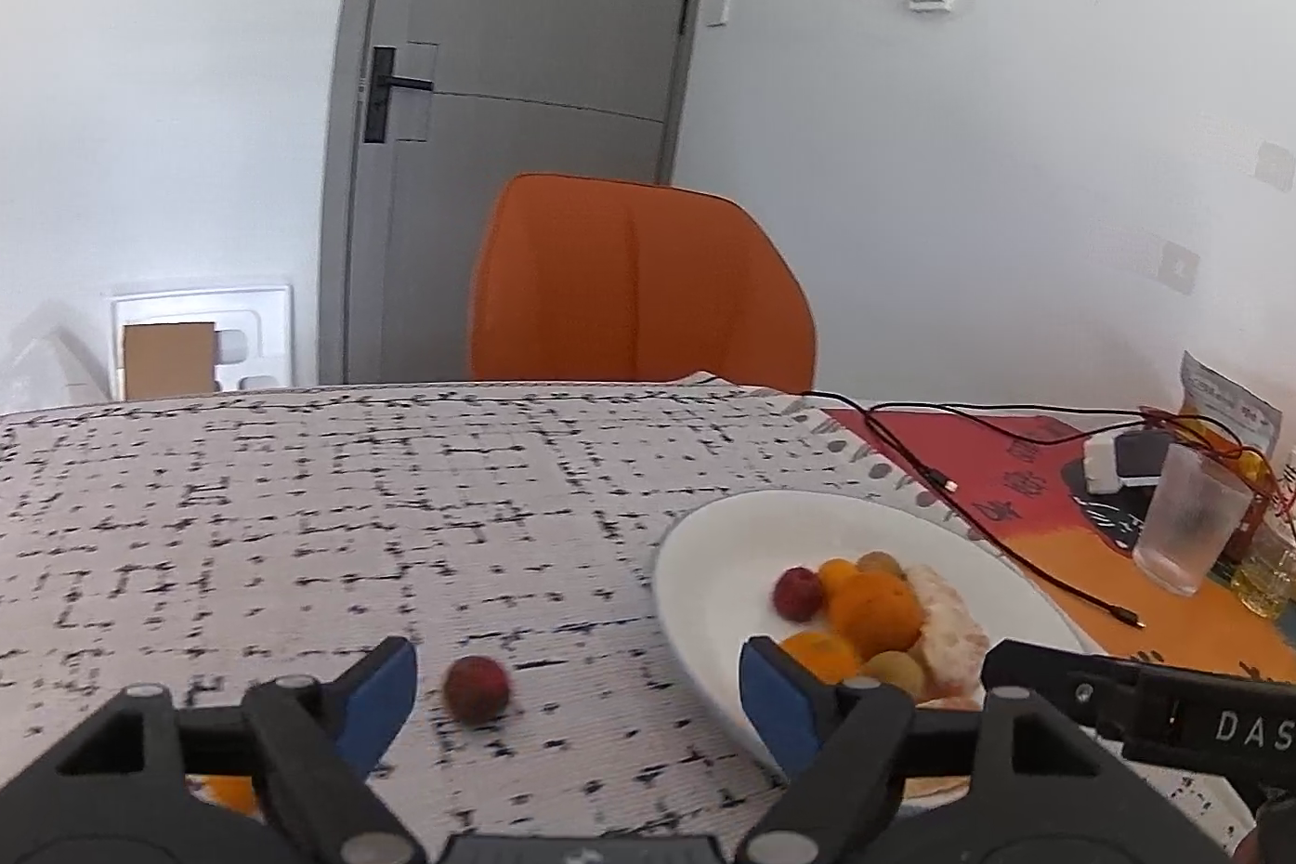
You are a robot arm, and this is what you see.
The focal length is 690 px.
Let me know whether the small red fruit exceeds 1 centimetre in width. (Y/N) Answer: Y
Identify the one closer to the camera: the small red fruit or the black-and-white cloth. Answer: The small red fruit is nearer the lens.
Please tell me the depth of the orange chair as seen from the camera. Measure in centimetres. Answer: 84.1 centimetres from the camera.
